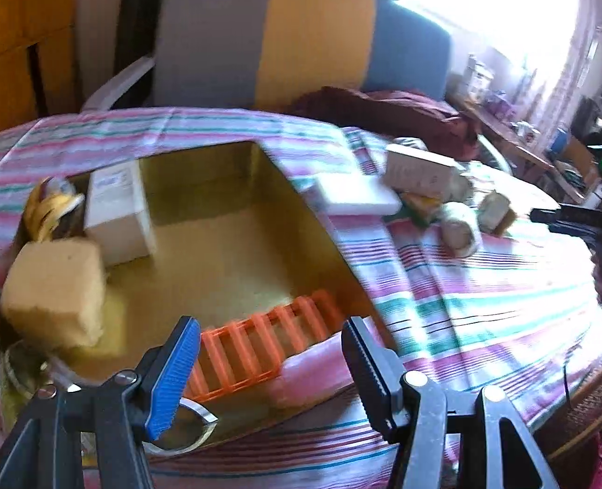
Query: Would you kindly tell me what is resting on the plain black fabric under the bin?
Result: The fabric under the bin isn't plain black; it has multicoloured stripes.
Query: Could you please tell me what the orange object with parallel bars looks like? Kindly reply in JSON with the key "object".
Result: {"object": "rack"}
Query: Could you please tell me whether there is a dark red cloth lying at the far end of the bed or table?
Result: Yes, there is.
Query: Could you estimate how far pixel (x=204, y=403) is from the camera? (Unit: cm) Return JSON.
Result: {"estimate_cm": 16.0}
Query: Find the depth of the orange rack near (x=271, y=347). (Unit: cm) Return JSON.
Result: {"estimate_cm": 18.2}
